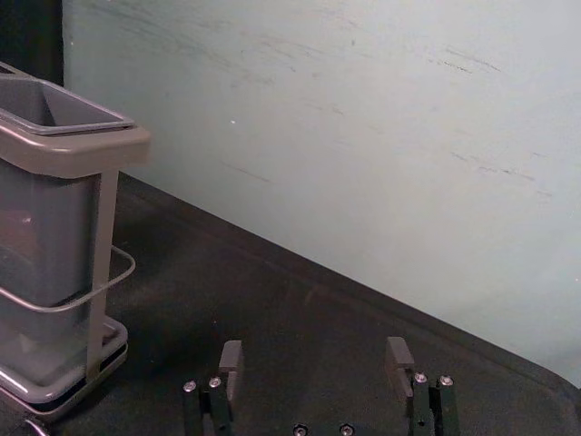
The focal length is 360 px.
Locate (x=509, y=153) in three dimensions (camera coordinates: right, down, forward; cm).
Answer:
(36.6, -10.9, 59.1)

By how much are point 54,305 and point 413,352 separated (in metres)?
0.305

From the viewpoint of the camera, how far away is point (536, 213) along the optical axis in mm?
609

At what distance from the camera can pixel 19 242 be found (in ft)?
0.520

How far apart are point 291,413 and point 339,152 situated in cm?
51.3

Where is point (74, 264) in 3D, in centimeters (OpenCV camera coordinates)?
(-10.3, 2.2, 17.0)

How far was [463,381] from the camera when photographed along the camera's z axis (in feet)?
1.100

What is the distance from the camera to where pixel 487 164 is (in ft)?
1.994

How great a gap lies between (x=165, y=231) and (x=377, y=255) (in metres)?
0.470

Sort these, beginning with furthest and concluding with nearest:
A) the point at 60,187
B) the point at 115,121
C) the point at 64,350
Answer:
the point at 64,350
the point at 115,121
the point at 60,187

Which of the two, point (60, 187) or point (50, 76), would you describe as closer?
point (60, 187)

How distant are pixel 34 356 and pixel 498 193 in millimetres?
669

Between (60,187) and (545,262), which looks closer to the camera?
(60,187)

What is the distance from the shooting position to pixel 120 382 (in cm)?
24.4

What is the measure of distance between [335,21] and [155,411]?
619 mm

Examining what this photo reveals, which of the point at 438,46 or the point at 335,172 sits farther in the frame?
the point at 335,172

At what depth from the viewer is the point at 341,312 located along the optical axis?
1.194 ft

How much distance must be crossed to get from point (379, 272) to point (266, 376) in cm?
51.3

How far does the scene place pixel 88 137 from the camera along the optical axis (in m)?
0.139

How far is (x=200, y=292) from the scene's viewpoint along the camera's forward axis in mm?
332

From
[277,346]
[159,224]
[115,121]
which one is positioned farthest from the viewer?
[159,224]

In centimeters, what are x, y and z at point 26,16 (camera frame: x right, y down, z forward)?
(-52.8, -40.6, 71.3)

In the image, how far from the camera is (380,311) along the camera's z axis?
0.385 metres
